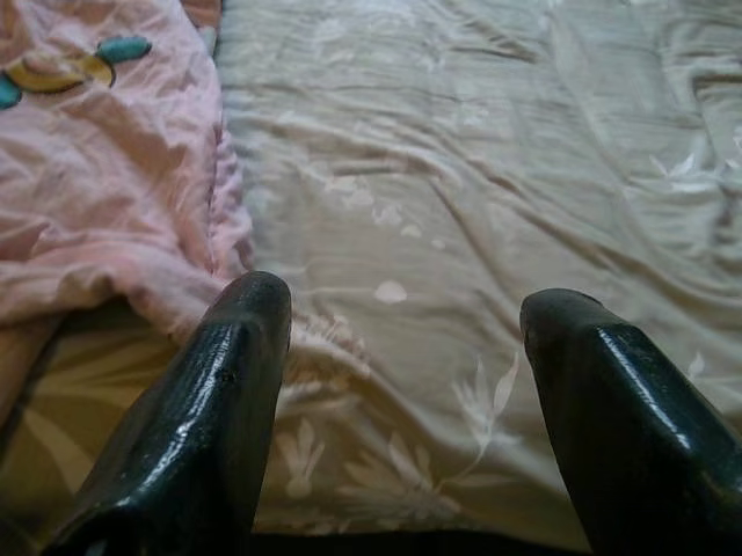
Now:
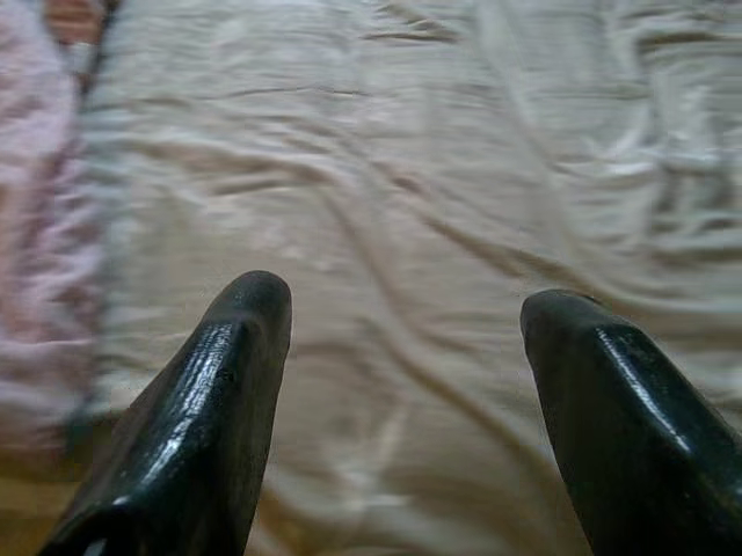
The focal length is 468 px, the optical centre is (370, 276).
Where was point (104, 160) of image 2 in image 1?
[237, 134]
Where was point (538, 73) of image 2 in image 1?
[607, 97]
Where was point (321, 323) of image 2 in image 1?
[443, 292]
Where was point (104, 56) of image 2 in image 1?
[221, 41]
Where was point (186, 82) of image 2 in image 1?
[297, 72]
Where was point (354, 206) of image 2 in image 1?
[459, 197]
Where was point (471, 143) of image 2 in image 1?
[554, 152]
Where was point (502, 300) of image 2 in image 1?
[593, 287]
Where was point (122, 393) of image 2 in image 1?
hidden
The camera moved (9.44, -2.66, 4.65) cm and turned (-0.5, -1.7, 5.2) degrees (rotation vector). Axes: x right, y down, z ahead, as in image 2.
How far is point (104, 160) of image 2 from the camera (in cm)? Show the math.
Same point in image 1: (237, 134)
Lens distortion: small
Without the rotation = (237, 134) rotated by (0.5, 1.7, -5.2) degrees = (239, 143)
Shift in x = 239 - 104 = 135 px
Pixels from centre = 239 - 370 = -131 px
Depth = (focal length × move right - pixels from centre × move ahead) / shift = (468 × 9.44 - (-131) × 4.65) / 135 = (4417.92 - (-609.15)) / 135 = 5027.07 / 135 = 37.2 cm
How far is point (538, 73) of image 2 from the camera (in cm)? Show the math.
Same point in image 1: (607, 97)
Lens distortion: small
Without the rotation = (607, 97) rotated by (0.5, 1.7, -5.2) degrees = (608, 68)
Shift in x = 608 - 538 = 70 px
Pixels from centre = 608 - 370 = 238 px
Depth = (focal length × move right - pixels from centre × move ahead) / shift = (468 × 9.44 - 238 × 4.65) / 70 = (4417.92 - 1106.7) / 70 = 3311.22 / 70 = 47.3 cm
